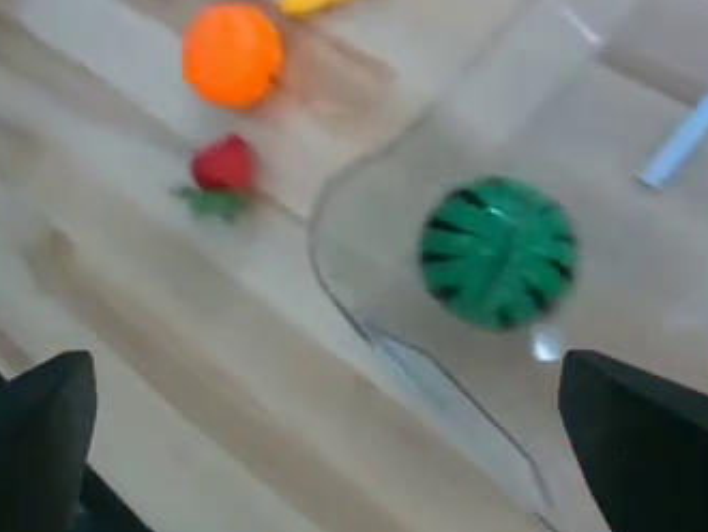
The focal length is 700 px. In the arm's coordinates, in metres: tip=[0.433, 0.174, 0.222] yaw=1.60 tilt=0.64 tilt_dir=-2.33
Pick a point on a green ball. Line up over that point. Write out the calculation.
Green ball: pixel (496, 243)
Where the gripper would land: (539, 338)
Offset right in the picture ≈ -0.008 m
Offset up in the picture ≈ 0.037 m
Picture right, in the arm's axes = (cos(yaw), sin(yaw)) = (cos(1.60), sin(1.60)) = (-0.029, 1.000)
Picture up, in the arm's axes = (-sin(yaw), cos(yaw)) = (-1.000, -0.029)
Move = offset right × picture right + offset up × picture up = -0.008 × (-0.029, 1.000) + 0.037 × (-1.000, -0.029) = (-0.037, -0.009) m
Target = tip + move = (0.433, 0.174) + (-0.037, -0.009) = (0.396, 0.165) m
Length of the move = √((-0.037)² + (-0.009)²) = 0.038 m
Lined up before the move (within 0.02 m)? 0.038 ≥ 0.02, so no
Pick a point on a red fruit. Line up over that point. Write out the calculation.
Red fruit: pixel (222, 166)
Where the gripper would land: (539, 338)
Offset right in the picture ≈ -0.146 m
Offset up in the picture ≈ 0.084 m
Picture right, in the arm's axes = (cos(yaw), sin(yaw)) = (cos(1.60), sin(1.60)) = (-0.029, 1.000)
Picture up, in the arm's axes = (-sin(yaw), cos(yaw)) = (-1.000, -0.029)
Move = offset right × picture right + offset up × picture up = -0.146 × (-0.029, 1.000) + 0.084 × (-1.000, -0.029) = (-0.080, -0.148) m
Target = tip + move = (0.433, 0.174) + (-0.080, -0.148) = (0.353, 0.026) m
Length of the move = √((-0.080)² + (-0.148)²) = 0.168 m
Lined up before the move (within 0.02 m)? 0.168 ≥ 0.02, so no
